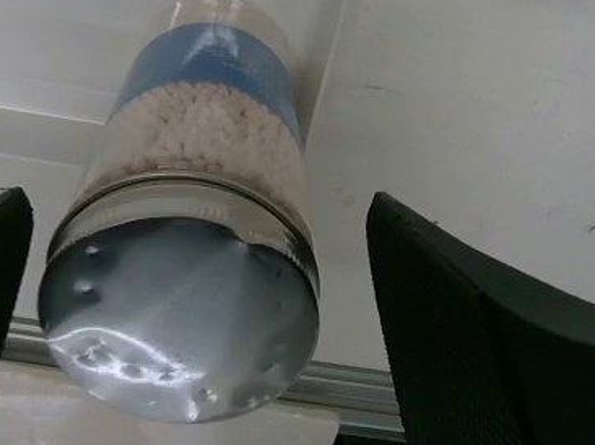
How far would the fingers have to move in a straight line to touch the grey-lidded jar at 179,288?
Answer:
3.1cm
